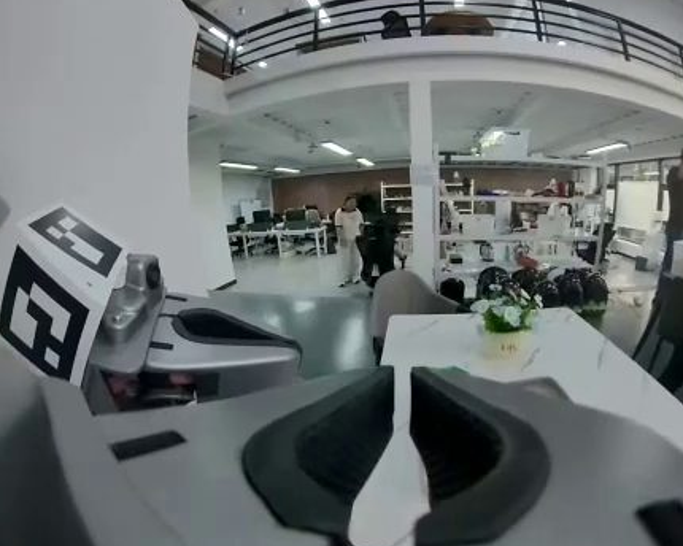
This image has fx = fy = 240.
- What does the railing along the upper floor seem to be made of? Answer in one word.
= Metal
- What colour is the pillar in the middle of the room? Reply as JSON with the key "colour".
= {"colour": "white"}
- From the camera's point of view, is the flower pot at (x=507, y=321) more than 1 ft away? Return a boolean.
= True
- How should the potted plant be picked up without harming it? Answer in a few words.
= Grip the pot gently, not the flowers.
